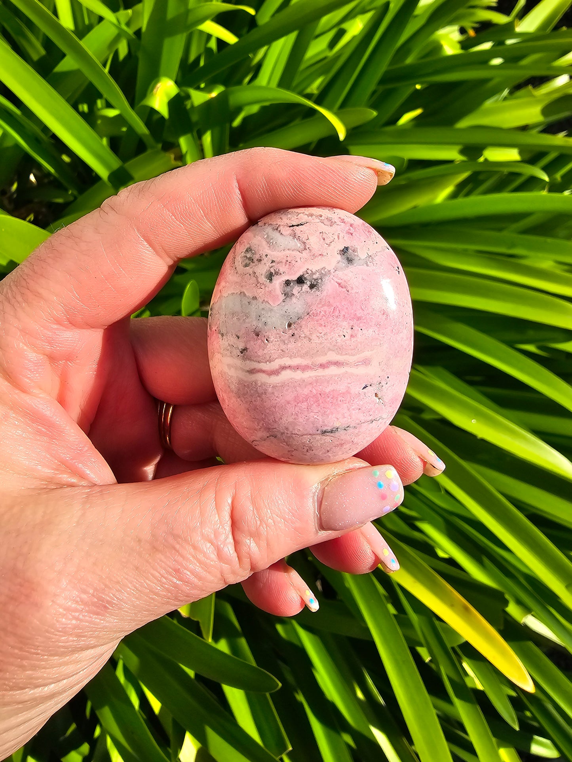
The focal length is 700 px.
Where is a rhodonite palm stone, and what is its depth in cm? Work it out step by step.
Pixel: (311, 335)
Edge pixels: (306, 461), (313, 207)
Apparent size = √((313 - 306)² + (461 - 207)²) = 254 px
Actual size ≈ 5.7 cm
Distance from the camera = focal length · actual size / apparent size = 700 · 5.7 / 254 = 15.7 cm
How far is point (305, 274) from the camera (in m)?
0.154
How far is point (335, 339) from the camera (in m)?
0.153
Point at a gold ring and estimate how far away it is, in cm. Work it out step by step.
Pixel: (165, 423)
Edge pixels: (164, 402), (166, 449)
Apparent size = √((166 - 164)² + (449 - 402)²) = 47 px
Actual size ≈ 1.5 cm
Distance from the camera = focal length · actual size / apparent size = 700 · 1.5 / 47 = 22.3 cm
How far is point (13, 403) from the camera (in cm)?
16.6
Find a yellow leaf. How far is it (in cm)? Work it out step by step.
Pixel: (457, 613)
Edge pixels: (384, 534), (533, 688)
Apparent size = √((533 - 384)² + (688 - 534)²) = 214 px
Actual size ≈ 6.1 cm
Distance from the camera = focal length · actual size / apparent size = 700 · 6.1 / 214 = 20.0 cm
